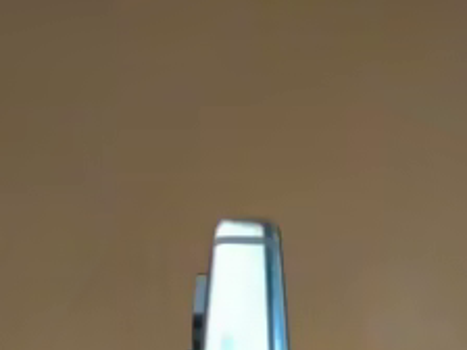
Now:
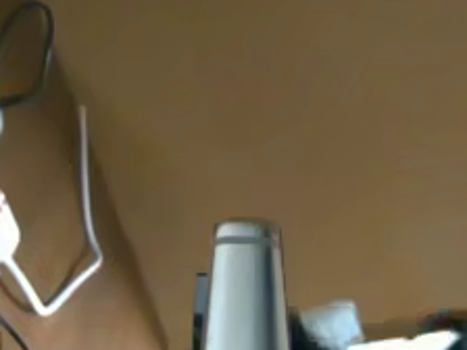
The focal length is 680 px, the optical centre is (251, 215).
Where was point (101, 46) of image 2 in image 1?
out of view
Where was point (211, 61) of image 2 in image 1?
[84, 250]
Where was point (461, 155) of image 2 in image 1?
out of view
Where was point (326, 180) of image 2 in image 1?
out of view
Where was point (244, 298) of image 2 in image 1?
moved
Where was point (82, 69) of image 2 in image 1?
out of view
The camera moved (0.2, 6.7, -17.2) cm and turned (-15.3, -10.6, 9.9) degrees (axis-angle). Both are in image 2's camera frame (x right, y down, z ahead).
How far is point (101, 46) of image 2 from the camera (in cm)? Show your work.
In image 1: out of view, so can't triangulate
Depth ~ 92.8 cm
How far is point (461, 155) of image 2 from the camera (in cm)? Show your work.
In image 1: out of view, so can't triangulate
Depth ~ 95.0 cm
